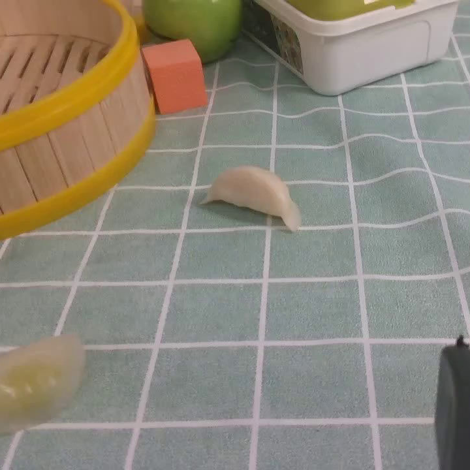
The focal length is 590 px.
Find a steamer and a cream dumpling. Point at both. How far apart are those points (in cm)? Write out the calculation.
Steamer: pixel (14, 163), depth ~ 30.6 cm
Cream dumpling: pixel (254, 192), depth ~ 32.3 cm
Difference in the image plane ~ 12.3 cm
Depth difference = 32.3 - 30.6 = 1.7 cm
Distance = sqrt(difference in the image plane**2 + depth difference**2) = sqrt(12.3**2 + 1.7**2) = 12.4 cm
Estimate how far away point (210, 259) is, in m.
0.310
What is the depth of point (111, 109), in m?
0.342
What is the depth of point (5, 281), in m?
0.304
